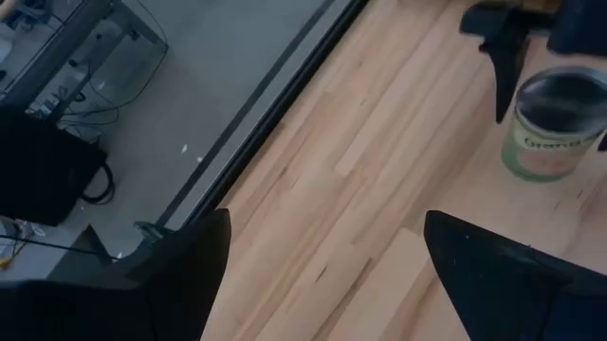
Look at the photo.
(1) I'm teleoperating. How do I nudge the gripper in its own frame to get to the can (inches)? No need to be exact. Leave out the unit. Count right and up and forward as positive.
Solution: [+8, +1, +6]
